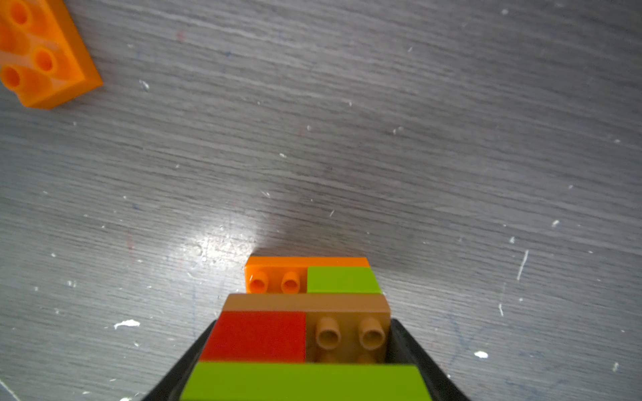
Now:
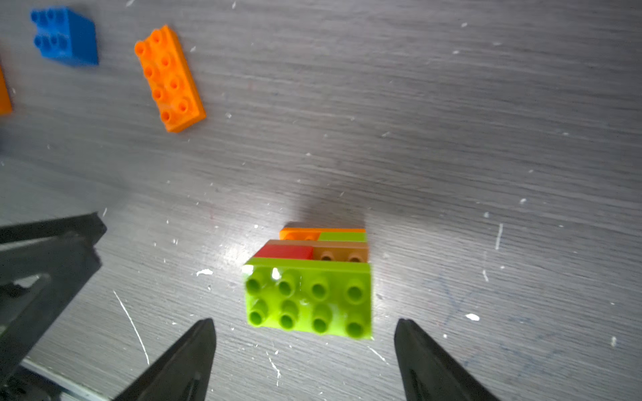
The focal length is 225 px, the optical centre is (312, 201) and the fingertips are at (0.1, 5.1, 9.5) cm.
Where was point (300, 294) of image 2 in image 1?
out of view
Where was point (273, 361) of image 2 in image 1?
out of view
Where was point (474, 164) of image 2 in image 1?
[507, 177]
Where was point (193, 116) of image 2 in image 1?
[73, 82]
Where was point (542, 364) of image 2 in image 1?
[545, 394]
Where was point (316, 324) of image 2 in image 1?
out of view
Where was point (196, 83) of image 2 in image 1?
[75, 20]
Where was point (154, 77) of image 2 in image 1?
out of view
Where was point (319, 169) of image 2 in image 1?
[299, 178]
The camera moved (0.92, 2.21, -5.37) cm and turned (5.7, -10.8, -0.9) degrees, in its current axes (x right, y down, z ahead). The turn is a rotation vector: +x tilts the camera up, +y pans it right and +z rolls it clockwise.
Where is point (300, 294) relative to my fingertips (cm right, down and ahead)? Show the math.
In image 1: out of view, so can't triangulate
Depth by eye ≈ 9.5 cm
Right of the camera ≈ -0.5 cm
Down from the camera ≈ 3.7 cm
From the fingertips = (right, down, depth) - fingertips = (-0.5, 3.7, 9.5) - (0.1, 5.1, 9.5) = (-0.6, -1.4, 0.0) cm
Between the fingers? maybe
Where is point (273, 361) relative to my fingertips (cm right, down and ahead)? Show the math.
In image 1: out of view, so can't triangulate
Depth by eye ≈ 19.8 cm
Right of the camera ≈ -3.4 cm
Down from the camera ≈ 13.2 cm
From the fingertips = (right, down, depth) - fingertips = (-3.4, 13.2, 19.8) - (0.1, 5.1, 9.5) = (-3.5, 8.1, 10.3) cm
Between the fingers? no
